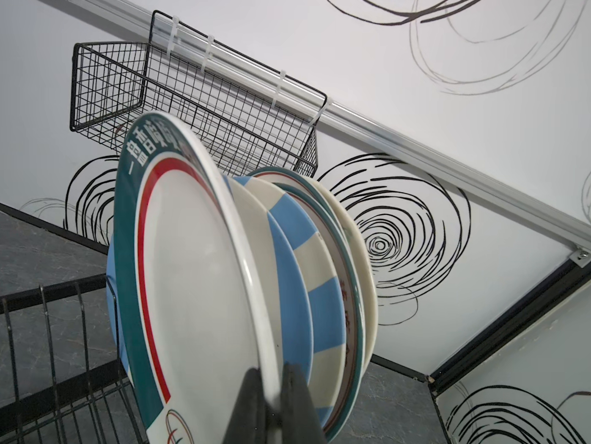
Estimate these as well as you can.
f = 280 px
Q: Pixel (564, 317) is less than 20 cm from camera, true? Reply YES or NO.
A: NO
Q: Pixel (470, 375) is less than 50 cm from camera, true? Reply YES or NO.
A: NO
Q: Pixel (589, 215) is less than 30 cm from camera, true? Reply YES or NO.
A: NO
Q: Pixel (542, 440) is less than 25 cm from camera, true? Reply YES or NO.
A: NO
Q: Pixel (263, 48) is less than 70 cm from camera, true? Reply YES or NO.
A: YES
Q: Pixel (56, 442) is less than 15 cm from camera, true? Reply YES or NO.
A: NO
